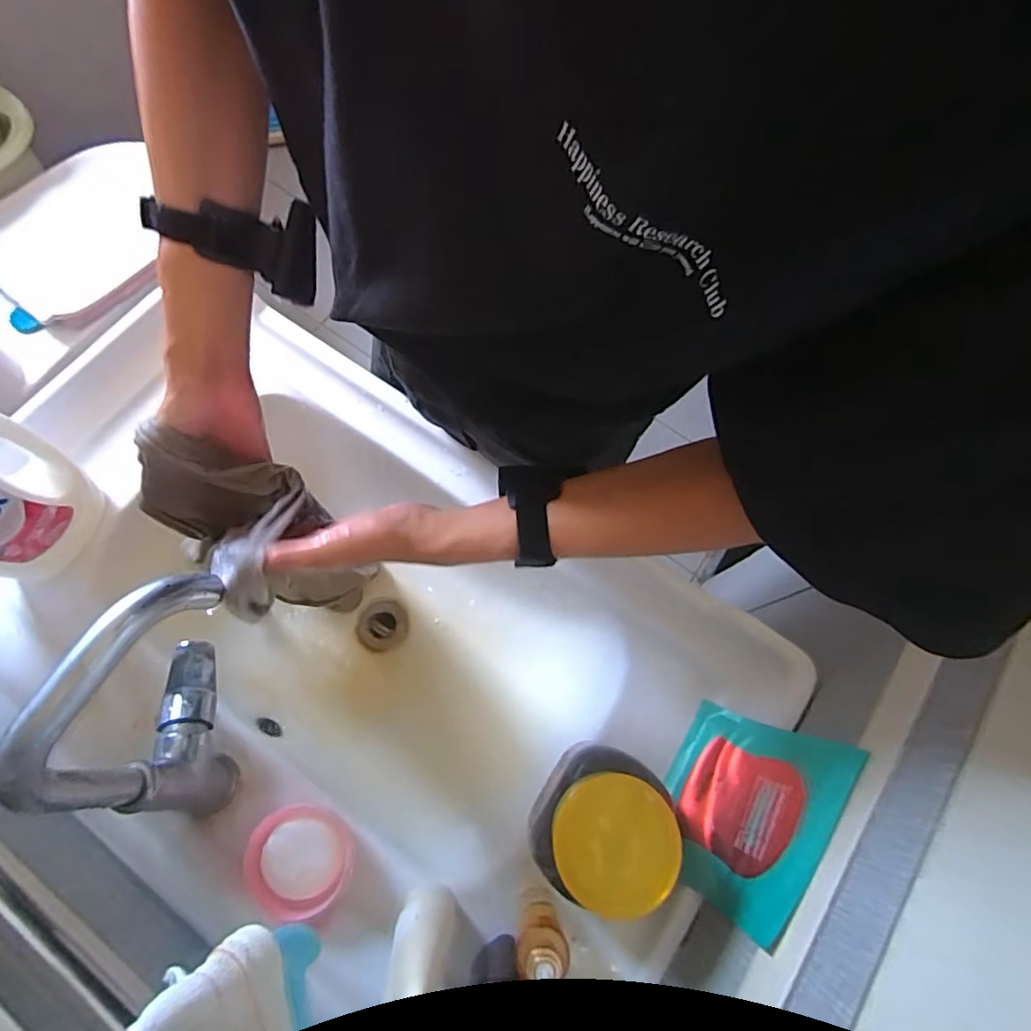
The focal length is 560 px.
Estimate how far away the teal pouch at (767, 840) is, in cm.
46.5
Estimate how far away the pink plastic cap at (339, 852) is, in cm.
48.8
